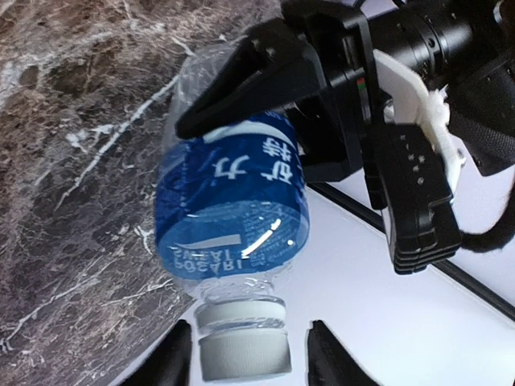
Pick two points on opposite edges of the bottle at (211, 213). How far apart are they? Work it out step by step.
True span ≈ 5.9 cm
Endpoints: (155, 213), (307, 213)
Apparent span = 307 - 155 = 152 px
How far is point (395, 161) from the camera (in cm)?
8.1
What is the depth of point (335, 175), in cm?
15.2
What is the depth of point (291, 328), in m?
0.599
